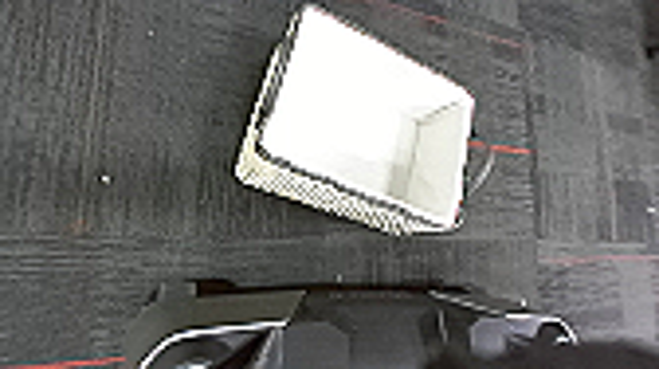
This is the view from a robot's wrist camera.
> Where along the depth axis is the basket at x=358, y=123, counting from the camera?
That's 76.4 cm.
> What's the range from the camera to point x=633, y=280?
Maybe 110.4 cm.
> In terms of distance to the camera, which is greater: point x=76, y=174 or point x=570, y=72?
That would be point x=570, y=72.
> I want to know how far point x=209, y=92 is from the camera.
It's roughly 65.9 cm from the lens.
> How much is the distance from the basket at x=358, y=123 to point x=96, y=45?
Around 50.1 cm.
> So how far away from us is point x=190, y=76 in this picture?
The depth is 64.9 cm.
